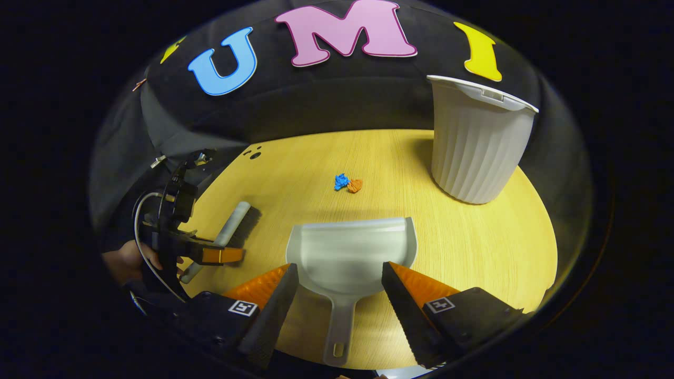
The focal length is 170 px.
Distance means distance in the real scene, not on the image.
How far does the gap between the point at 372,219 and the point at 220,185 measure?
1.619ft

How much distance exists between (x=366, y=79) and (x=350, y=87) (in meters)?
0.060

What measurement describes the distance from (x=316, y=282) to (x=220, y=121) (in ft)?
2.413

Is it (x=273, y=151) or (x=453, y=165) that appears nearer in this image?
(x=453, y=165)

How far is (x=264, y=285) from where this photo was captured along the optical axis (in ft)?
0.323

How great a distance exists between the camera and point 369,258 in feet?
0.710

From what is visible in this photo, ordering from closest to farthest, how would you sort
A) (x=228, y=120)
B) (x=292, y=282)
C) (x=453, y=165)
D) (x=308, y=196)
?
(x=292, y=282), (x=453, y=165), (x=308, y=196), (x=228, y=120)

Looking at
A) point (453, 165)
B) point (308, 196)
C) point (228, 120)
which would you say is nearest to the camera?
point (453, 165)

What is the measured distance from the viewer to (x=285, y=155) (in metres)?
0.508

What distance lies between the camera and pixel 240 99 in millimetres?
444

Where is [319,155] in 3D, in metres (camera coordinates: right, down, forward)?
(-0.051, -0.122, 0.461)

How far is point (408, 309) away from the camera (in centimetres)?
7.4

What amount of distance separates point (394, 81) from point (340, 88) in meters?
0.167

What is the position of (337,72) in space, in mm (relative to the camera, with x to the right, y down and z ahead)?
(0, -404, 374)

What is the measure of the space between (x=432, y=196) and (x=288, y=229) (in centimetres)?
27.1

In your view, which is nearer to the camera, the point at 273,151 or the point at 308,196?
the point at 308,196

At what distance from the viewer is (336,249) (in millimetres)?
237

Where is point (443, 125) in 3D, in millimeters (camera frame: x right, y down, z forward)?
(168, -124, 211)

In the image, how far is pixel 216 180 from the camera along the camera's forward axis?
1.629 ft

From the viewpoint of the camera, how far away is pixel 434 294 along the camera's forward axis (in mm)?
76

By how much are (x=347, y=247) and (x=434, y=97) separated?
1.030 feet

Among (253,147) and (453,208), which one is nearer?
(453,208)

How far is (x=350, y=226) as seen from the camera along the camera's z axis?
0.259 metres
